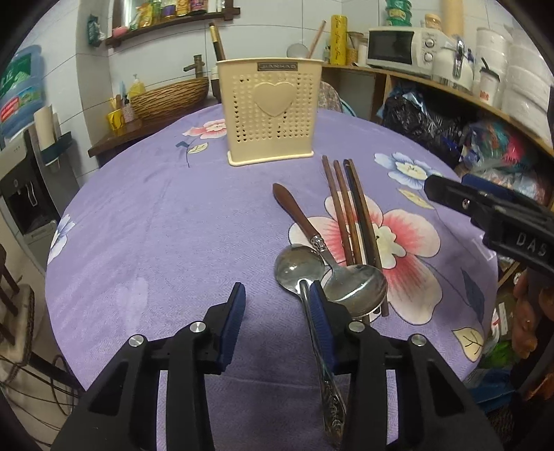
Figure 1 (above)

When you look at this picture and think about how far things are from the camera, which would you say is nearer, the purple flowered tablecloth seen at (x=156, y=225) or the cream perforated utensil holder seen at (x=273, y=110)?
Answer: purple flowered tablecloth
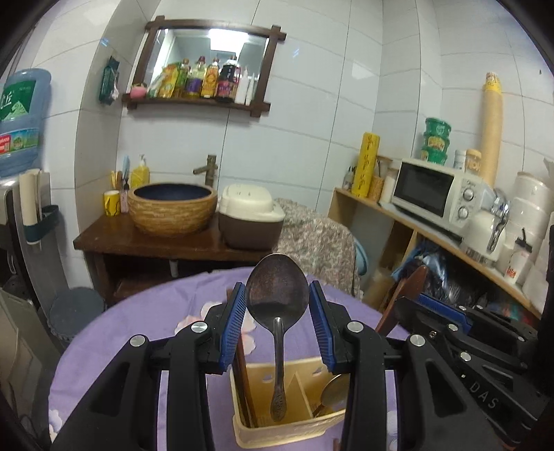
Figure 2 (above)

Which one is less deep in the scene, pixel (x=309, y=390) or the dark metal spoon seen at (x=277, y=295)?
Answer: dark metal spoon seen at (x=277, y=295)
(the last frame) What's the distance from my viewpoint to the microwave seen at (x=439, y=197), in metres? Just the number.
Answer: 0.667
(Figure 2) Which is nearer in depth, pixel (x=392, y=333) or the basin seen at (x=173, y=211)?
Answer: pixel (x=392, y=333)
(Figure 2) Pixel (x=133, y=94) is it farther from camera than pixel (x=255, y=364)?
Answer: Yes
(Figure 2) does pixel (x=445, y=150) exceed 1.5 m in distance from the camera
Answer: No
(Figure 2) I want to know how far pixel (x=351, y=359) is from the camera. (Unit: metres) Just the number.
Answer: 0.063
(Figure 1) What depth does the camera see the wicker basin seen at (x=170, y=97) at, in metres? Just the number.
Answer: 0.634
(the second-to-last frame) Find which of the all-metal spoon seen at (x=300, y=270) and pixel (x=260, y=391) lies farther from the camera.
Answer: all-metal spoon seen at (x=300, y=270)
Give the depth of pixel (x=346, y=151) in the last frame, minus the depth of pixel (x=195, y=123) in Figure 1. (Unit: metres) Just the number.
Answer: 0.699
